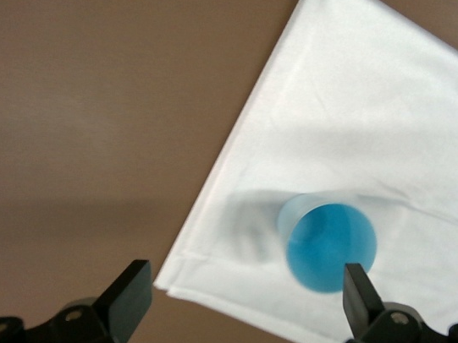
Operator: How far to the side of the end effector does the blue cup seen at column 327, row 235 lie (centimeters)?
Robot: 7.1 right
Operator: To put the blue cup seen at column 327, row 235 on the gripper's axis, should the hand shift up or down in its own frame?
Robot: down
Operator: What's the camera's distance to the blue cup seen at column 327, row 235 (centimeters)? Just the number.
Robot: 33.9
